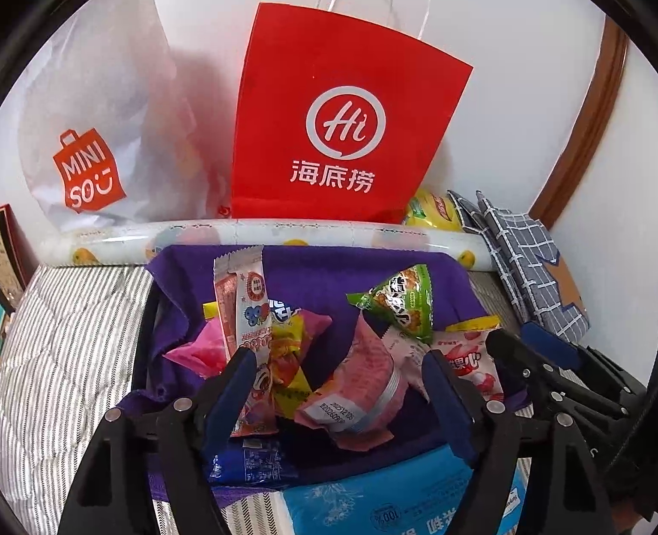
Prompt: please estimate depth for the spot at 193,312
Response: 21.0 centimeters

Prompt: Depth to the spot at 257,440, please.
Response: 12.5 centimeters

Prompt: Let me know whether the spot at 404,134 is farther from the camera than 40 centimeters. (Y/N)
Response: N

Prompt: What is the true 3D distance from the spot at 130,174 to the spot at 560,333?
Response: 57.8 centimeters

